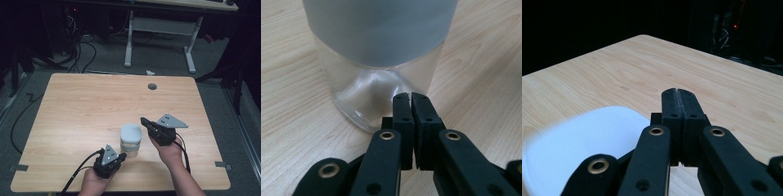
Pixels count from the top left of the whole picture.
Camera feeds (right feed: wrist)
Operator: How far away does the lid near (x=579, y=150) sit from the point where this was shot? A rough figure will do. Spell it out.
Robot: twenty-seven centimetres
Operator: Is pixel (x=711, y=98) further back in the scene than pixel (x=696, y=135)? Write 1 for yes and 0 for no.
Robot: 1
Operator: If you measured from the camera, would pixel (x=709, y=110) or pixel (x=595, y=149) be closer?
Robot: pixel (x=595, y=149)
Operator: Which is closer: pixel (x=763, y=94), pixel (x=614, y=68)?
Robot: pixel (x=763, y=94)
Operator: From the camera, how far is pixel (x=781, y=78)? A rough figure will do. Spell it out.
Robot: forty-one centimetres
